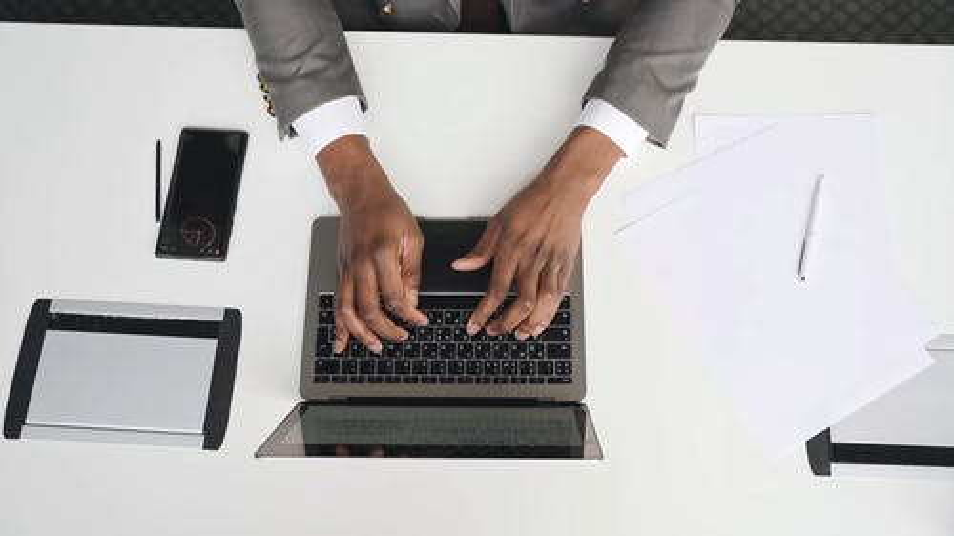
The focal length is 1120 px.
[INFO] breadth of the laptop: 0.31 m
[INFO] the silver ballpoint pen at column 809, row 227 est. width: 0.01 m
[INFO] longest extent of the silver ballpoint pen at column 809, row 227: 0.12 m
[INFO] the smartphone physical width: 0.08 m
